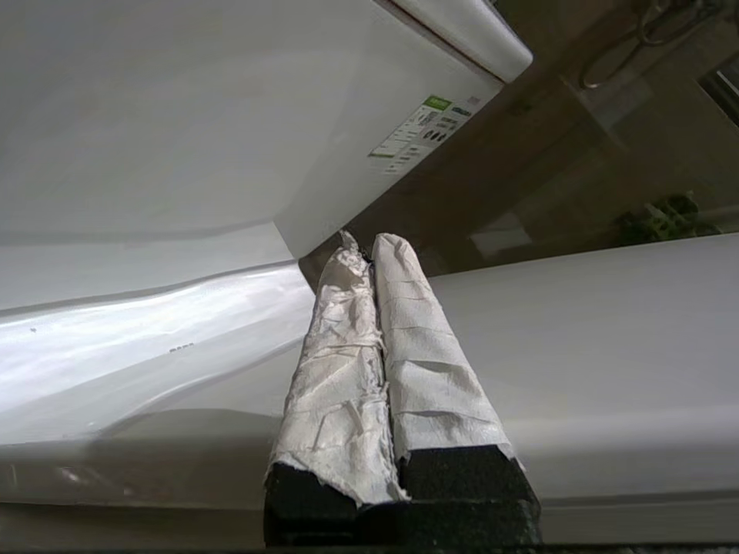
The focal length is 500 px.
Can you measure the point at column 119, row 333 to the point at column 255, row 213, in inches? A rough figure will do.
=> About 5 in, straight-line.
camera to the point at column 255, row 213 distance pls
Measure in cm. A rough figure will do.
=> It's about 38 cm away.
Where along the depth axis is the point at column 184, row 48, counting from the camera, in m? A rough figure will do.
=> Its depth is about 0.20 m.
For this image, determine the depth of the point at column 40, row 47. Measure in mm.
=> Close to 163 mm.
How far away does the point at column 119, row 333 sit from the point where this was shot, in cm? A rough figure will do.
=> It's 36 cm away.
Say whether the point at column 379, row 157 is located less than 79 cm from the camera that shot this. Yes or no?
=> Yes.
